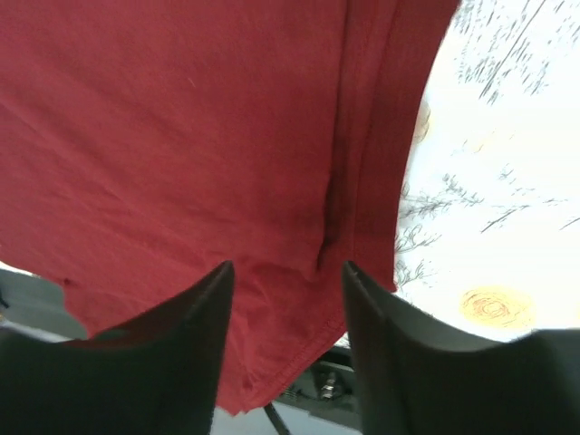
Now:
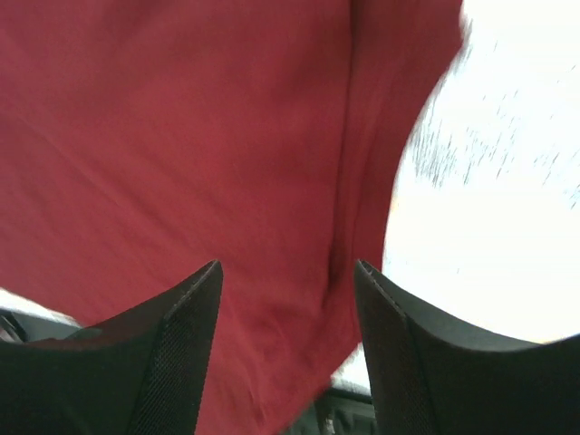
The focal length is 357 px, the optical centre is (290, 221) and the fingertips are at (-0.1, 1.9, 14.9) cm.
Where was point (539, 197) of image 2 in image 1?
out of view
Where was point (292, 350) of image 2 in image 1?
[281, 318]
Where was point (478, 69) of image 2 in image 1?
out of view
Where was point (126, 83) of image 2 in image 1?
out of view
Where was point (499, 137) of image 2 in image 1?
out of view
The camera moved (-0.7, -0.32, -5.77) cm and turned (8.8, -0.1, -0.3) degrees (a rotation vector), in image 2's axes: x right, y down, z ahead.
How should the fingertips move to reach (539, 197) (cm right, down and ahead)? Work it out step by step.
Same point in image 1: out of view, so can't triangulate
Estimated depth ≈ 16.8 cm
Right of the camera ≈ 11.9 cm
Down from the camera ≈ -1.2 cm
From the fingertips = (right, down, depth) - fingertips = (11.9, -1.2, 16.8) - (-0.1, 1.9, 14.9) = (12.0, -3.1, 1.9) cm
Would closing now pinch that exact spot? no
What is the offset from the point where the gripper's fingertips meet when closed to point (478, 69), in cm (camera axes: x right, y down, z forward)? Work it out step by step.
Same point in image 1: out of view, so can't triangulate
Estimated depth ≈ 15.3 cm
Right of the camera ≈ 8.2 cm
Down from the camera ≈ -6.6 cm
From the fingertips = (right, down, depth) - fingertips = (8.2, -6.6, 15.3) - (-0.1, 1.9, 14.9) = (8.3, -8.5, 0.4) cm
Would closing now pinch that exact spot? no
